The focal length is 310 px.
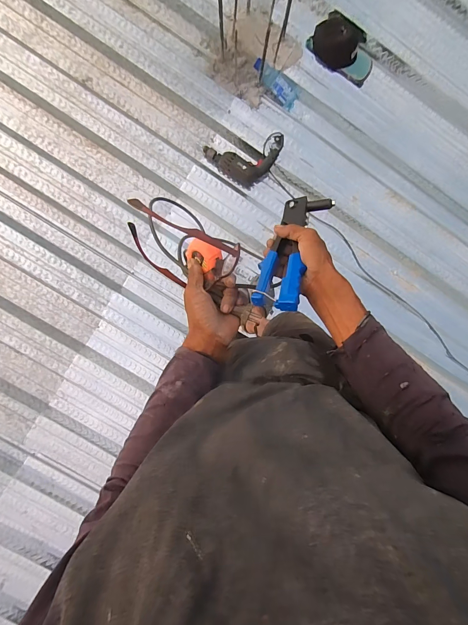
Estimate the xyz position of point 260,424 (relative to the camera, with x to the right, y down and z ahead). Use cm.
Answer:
(2.8, 11.6, 32.1)

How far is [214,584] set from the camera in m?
0.165

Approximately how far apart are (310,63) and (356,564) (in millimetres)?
1665

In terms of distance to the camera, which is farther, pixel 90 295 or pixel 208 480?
pixel 90 295

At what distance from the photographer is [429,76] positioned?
4.392 feet

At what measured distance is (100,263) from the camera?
1.399m

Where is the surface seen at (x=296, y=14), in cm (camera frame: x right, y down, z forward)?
(26.5, -127.1, 131.8)

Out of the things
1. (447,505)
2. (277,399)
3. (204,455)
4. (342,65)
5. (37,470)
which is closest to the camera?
(447,505)

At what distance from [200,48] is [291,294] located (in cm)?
148.8

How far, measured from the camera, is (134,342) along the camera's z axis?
1.447 m

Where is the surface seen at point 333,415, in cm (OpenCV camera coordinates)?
(11.4, 11.8, 35.3)

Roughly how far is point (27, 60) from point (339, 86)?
1.316 meters

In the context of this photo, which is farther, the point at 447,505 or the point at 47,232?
the point at 47,232

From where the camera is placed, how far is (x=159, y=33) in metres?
1.311

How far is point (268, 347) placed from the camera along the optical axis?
0.482 metres

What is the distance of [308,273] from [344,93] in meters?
1.338

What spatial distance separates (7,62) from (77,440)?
5.381 feet

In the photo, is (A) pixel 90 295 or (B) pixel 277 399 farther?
(A) pixel 90 295

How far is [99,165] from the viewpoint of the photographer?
1359mm

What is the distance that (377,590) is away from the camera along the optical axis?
154 millimetres

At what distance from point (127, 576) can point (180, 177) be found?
138.3 cm

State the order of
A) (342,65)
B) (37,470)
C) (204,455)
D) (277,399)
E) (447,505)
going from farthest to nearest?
(37,470) → (342,65) → (277,399) → (204,455) → (447,505)

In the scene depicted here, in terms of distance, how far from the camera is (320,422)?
1.112 feet
